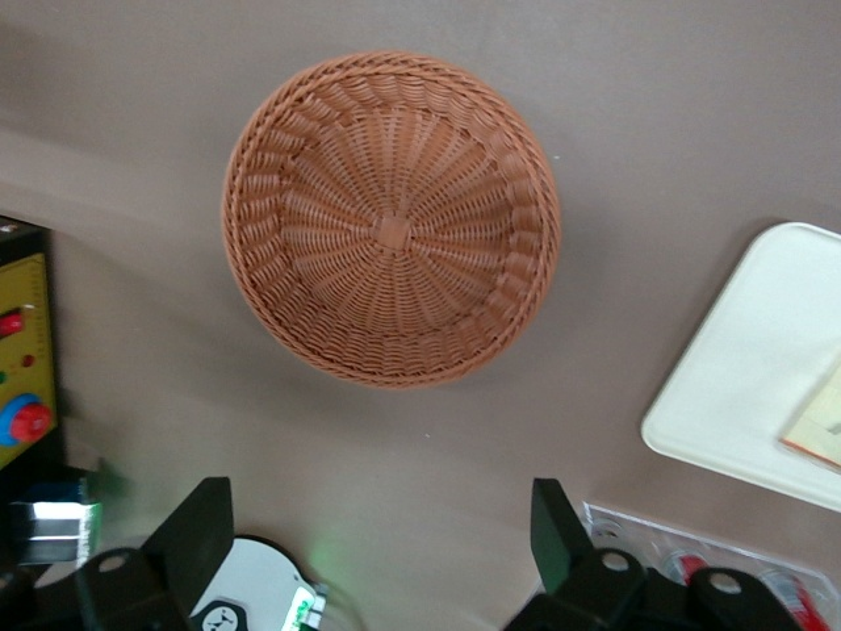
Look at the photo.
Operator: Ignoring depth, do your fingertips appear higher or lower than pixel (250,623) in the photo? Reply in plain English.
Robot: In the photo, the fingertips appear higher than pixel (250,623).
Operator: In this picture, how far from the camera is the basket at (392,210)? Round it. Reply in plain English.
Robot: Approximately 47 centimetres.
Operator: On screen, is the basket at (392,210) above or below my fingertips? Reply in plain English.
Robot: In the camera image, the basket at (392,210) is above the fingertips.
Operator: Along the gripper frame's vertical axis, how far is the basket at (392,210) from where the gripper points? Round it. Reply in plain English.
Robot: The gripper should go 10 centimetres up.
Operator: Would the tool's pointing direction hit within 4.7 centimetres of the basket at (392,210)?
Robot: Nope
